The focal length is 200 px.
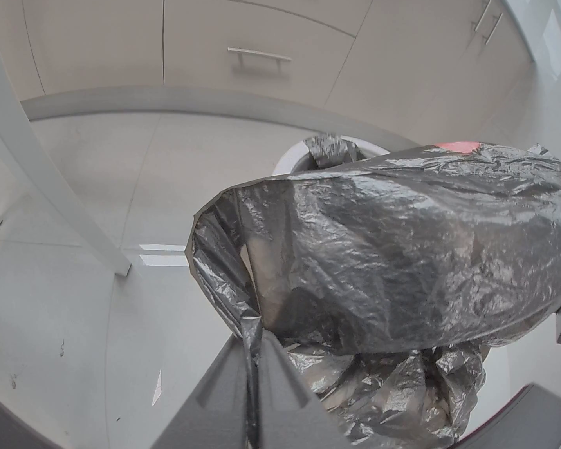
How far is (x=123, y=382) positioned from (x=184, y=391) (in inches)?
3.64

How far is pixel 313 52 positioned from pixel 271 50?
107 millimetres

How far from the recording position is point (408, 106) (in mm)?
585

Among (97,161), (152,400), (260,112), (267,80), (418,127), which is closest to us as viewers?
(152,400)

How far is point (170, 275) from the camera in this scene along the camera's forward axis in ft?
0.982

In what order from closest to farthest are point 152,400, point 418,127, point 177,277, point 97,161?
point 152,400, point 177,277, point 97,161, point 418,127

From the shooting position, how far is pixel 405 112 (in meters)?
0.604

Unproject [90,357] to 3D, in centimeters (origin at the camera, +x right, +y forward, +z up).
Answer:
(-27.1, 18.0, -19.9)

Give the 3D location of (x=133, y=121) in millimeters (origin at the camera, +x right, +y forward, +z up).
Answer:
(-420, 456, 310)

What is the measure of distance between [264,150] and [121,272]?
45.9cm

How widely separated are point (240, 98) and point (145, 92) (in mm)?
274

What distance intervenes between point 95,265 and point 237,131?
50.1cm

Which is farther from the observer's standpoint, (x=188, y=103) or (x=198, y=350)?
(x=188, y=103)

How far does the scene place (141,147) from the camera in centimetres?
41.7

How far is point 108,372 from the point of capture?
182 mm

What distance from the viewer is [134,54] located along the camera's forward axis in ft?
1.020

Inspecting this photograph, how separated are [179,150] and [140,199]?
17.4cm

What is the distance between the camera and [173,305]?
27.5cm

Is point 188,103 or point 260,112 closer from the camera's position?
point 188,103

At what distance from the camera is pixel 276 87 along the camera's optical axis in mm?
490

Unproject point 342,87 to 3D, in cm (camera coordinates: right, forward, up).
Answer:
(19.0, 51.4, 39.0)

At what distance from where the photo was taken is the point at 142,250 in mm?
302

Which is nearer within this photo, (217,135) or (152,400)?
(152,400)
